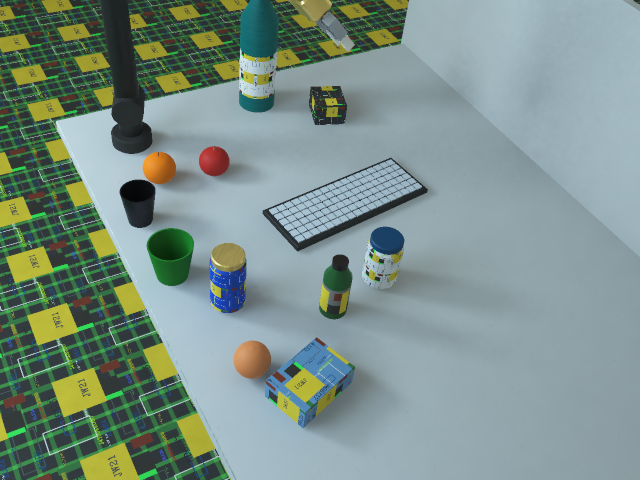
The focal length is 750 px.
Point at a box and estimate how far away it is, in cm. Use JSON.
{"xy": [327, 105], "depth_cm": 180.7}
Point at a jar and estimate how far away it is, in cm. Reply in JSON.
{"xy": [383, 257], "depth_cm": 141.0}
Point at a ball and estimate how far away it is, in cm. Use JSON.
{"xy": [252, 359], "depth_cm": 126.1}
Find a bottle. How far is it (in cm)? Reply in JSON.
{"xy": [336, 288], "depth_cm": 135.2}
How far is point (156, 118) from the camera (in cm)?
179.9
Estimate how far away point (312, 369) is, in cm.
127.0
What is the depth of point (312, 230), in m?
1.553
